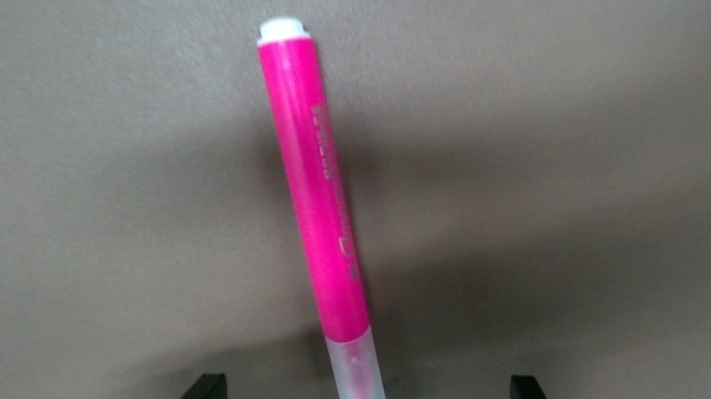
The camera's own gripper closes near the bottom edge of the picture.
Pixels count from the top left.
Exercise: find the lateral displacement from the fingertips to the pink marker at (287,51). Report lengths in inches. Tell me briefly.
About 0.7 in to the left.
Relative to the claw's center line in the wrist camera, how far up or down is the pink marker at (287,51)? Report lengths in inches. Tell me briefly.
Shift 4.1 in up to line up.
